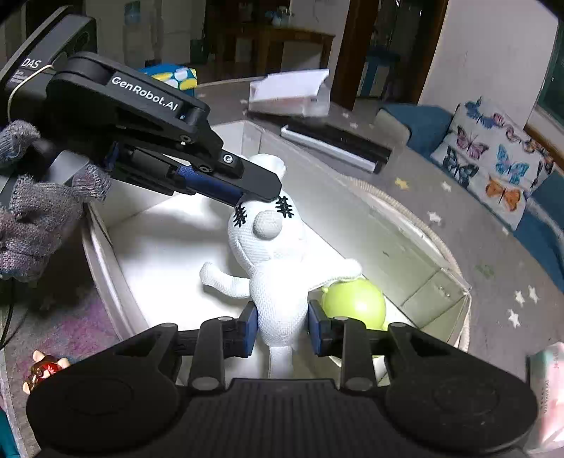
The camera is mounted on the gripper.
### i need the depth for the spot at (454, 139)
44.8 inches

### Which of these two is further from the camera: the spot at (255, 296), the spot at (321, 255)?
the spot at (321, 255)

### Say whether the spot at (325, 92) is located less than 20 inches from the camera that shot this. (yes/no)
yes

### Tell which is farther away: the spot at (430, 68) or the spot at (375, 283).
the spot at (430, 68)

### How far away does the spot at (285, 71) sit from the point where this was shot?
97.6 inches

